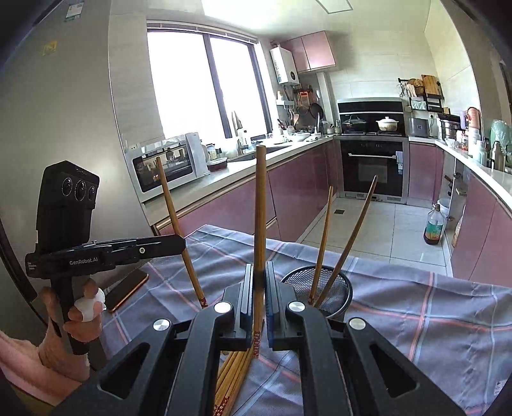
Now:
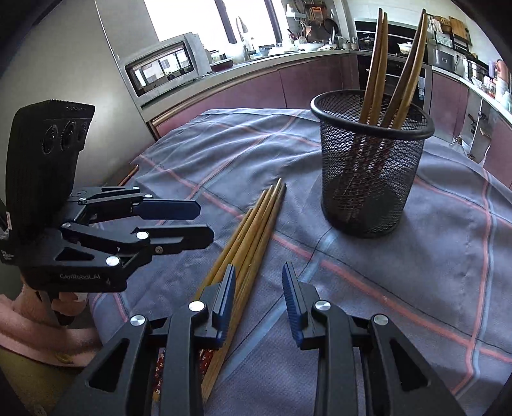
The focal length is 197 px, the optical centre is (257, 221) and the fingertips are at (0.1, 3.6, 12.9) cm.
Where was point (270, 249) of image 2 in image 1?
[252, 363]
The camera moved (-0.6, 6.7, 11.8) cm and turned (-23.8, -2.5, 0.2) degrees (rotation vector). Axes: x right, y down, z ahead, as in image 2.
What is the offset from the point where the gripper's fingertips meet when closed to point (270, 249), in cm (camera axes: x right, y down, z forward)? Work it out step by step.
Same point in image 1: (252, 363)
Lens distortion: too large to triangulate
Estimated depth ≈ 16.5 cm
Right of the camera = (x - centre x) × depth / focal length = (270 - 257) × 16.5 / 197 = 1.1 cm
Down from the camera = (y - centre y) × depth / focal length = (249 - 221) × 16.5 / 197 = 2.3 cm
Offset = (right, down, depth) - fingertips = (1.1, 2.3, 16.5) - (0.1, 3.6, 12.9) = (1.0, -1.3, 3.6) cm
Is that point where the fingertips would close? no
